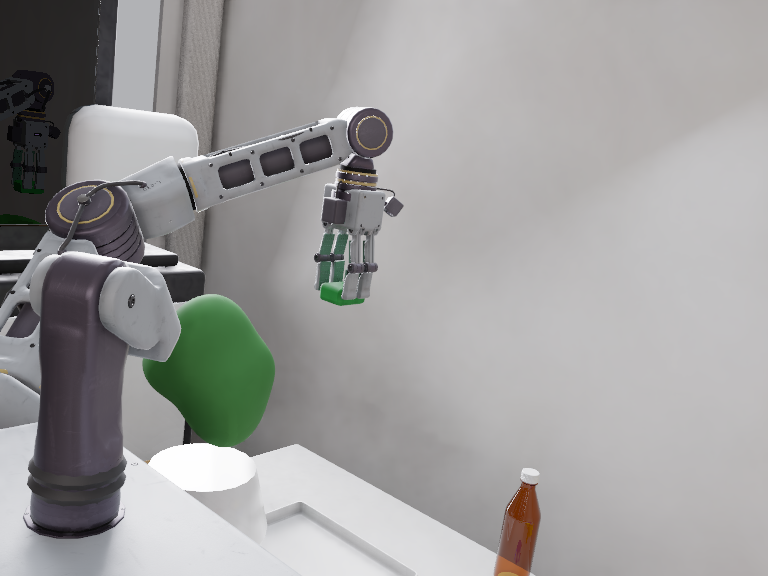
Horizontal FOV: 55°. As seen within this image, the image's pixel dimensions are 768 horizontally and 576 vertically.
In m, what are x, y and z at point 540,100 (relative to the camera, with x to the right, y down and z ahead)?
(0.352, -0.422, 1.658)

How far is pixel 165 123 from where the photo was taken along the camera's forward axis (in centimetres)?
142.4

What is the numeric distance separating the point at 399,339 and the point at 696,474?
0.804m

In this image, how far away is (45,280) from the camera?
0.485 metres

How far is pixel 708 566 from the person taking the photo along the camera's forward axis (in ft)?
4.842

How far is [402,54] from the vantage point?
1.911 metres

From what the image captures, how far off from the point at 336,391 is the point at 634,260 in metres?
0.971

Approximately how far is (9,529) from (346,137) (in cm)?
69.7

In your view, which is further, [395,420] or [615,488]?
[395,420]

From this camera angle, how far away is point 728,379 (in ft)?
4.687

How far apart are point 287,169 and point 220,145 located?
1483mm

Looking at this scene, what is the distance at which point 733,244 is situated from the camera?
4.618 feet

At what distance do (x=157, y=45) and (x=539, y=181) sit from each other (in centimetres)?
133.2

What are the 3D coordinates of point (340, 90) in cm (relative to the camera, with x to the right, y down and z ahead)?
(-12.2, -55.3, 206.5)

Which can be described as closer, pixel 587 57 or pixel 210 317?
pixel 210 317

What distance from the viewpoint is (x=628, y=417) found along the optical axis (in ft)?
5.142

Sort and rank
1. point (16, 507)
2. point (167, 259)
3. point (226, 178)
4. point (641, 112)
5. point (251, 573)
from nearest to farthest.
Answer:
1. point (251, 573)
2. point (16, 507)
3. point (226, 178)
4. point (641, 112)
5. point (167, 259)

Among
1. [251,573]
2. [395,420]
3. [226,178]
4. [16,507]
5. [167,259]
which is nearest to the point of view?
[251,573]

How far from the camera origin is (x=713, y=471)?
1458 millimetres

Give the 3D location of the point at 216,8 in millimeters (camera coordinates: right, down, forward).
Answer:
(-535, -892, 2354)

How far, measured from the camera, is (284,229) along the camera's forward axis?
7.407 ft

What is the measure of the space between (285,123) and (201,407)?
1301mm

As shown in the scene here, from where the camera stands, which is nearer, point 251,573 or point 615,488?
point 251,573
